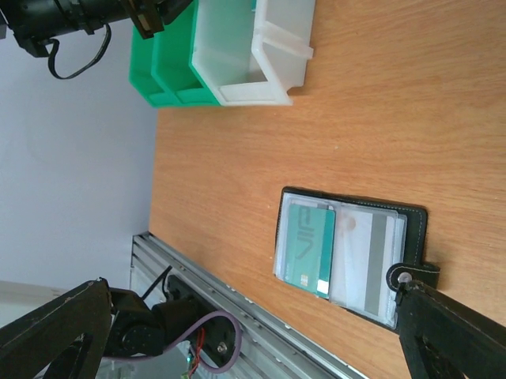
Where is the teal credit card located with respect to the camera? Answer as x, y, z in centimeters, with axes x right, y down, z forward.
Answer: (5.9, 4.9, 30.9)
